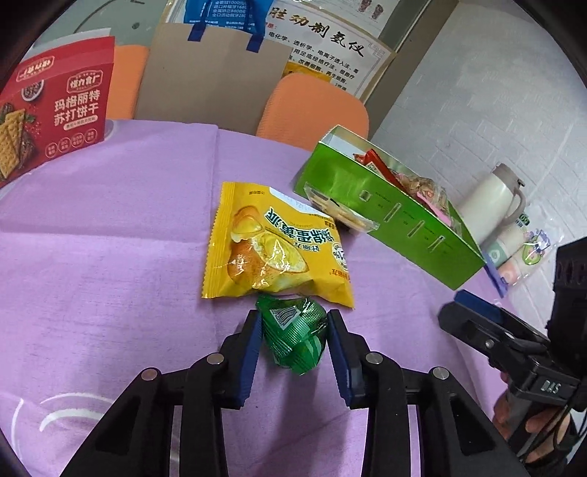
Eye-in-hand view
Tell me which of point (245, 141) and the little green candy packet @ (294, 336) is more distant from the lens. point (245, 141)
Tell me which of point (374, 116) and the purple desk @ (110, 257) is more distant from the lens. point (374, 116)
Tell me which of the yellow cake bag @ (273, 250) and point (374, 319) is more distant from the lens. point (374, 319)
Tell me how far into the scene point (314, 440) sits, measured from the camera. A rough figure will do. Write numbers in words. ten centimetres
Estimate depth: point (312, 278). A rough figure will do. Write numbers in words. fourteen centimetres
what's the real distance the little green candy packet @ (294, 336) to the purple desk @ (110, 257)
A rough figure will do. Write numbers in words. thirteen centimetres
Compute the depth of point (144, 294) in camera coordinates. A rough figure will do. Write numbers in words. eleven centimetres
